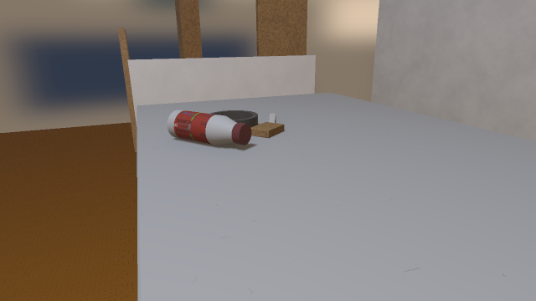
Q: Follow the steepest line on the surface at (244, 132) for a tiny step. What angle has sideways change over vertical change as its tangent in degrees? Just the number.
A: 2
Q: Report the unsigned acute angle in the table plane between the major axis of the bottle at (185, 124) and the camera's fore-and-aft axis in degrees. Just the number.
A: 57
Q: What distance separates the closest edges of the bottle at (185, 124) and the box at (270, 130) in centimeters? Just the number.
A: 4.4
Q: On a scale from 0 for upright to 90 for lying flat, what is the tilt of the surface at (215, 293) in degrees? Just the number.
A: 90
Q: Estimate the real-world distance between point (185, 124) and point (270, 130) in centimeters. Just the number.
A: 13.0
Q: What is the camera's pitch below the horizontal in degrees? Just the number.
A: 18
